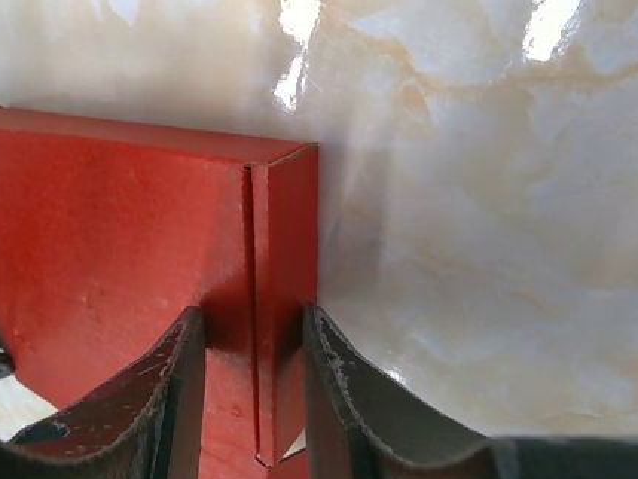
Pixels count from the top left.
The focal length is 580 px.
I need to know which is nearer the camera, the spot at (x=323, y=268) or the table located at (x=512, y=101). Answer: The table located at (x=512, y=101)
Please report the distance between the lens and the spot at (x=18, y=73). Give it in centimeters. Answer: About 18.8 centimeters
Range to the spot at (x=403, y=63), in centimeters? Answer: About 12.5 centimeters
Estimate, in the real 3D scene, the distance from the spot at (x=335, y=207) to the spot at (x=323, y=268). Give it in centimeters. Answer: About 1.8 centimeters
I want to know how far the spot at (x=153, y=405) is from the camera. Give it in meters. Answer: About 0.083 meters
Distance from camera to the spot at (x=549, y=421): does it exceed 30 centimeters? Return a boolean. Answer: False
